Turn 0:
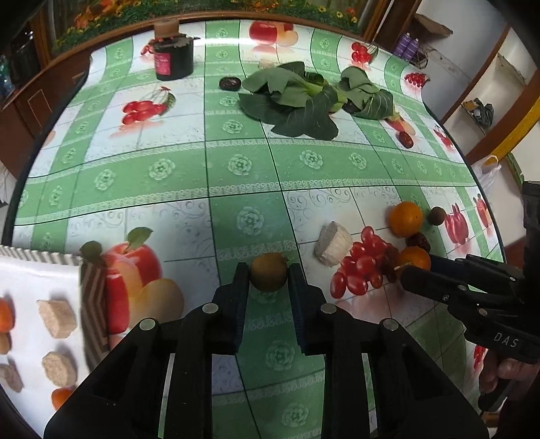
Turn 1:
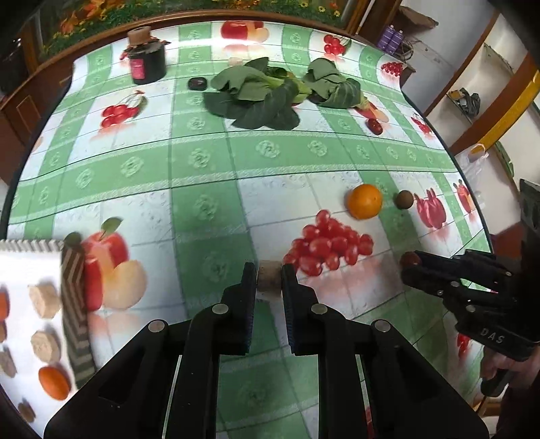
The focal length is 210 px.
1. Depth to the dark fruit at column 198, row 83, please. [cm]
About 21.6 centimeters.
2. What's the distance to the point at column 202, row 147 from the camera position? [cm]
Its depth is about 18.7 centimeters.
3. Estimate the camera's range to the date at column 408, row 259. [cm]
Roughly 14.3 centimeters from the viewpoint.
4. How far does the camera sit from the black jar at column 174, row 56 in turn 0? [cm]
It's about 18.6 centimeters away.
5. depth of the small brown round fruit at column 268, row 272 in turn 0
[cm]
Roughly 11.6 centimeters from the viewpoint.
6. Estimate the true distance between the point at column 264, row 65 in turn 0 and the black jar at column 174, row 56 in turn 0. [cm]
Straight line: 13.9 centimeters.
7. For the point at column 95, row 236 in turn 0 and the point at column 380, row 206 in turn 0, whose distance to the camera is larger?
The point at column 380, row 206 in turn 0 is further away.
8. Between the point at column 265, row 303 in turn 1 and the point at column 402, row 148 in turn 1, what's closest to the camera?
The point at column 265, row 303 in turn 1 is closest.
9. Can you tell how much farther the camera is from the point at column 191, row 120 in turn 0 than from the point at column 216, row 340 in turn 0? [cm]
The point at column 191, row 120 in turn 0 is farther by 12.1 centimeters.
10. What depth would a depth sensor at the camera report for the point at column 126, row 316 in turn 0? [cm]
Somewhere near 10.6 centimeters.
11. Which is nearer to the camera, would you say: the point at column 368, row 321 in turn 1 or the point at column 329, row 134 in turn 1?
The point at column 368, row 321 in turn 1, by the look of it.
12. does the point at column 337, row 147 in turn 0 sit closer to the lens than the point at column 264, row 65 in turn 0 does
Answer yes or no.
yes
